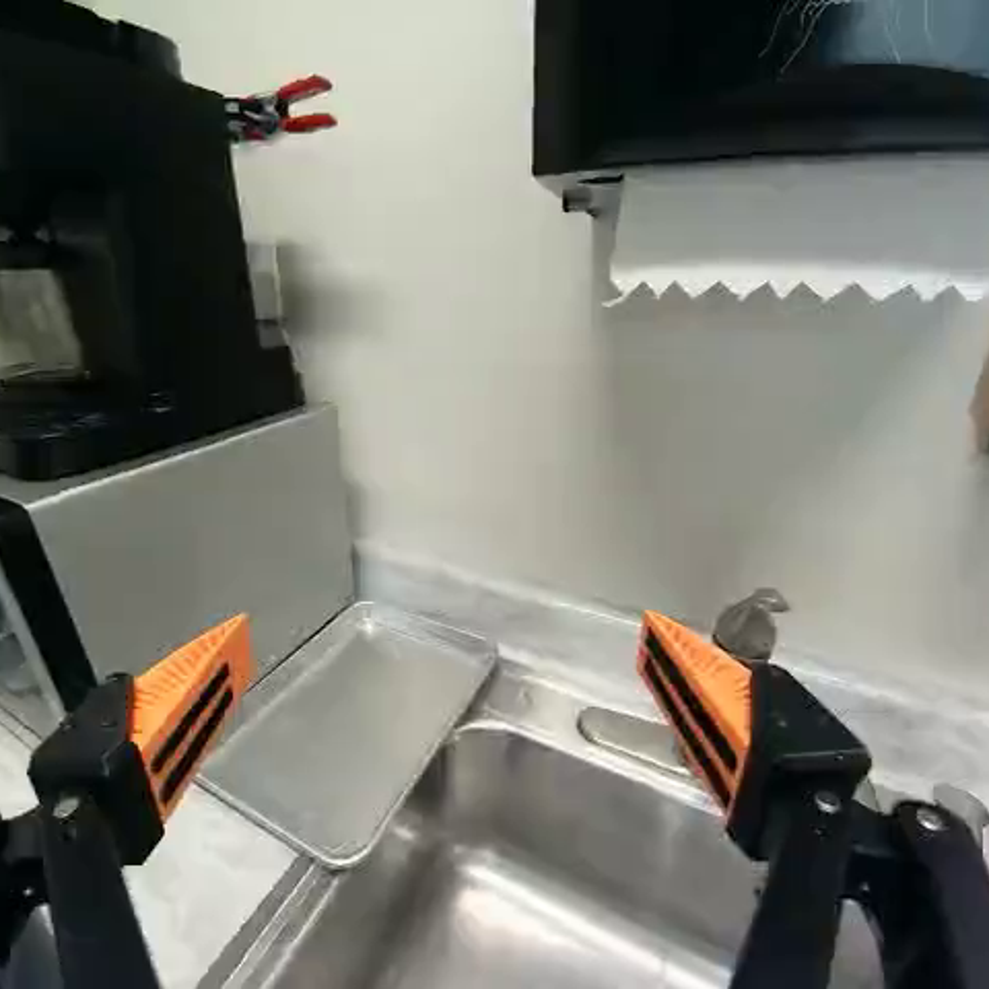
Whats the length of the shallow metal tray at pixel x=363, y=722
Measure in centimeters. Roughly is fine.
Probably 32 centimeters.

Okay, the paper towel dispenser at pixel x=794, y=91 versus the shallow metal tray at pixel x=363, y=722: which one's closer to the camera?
It looks like the paper towel dispenser is nearer.

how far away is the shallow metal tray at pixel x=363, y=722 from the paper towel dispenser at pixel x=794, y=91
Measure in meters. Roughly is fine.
Just about 0.61 meters.

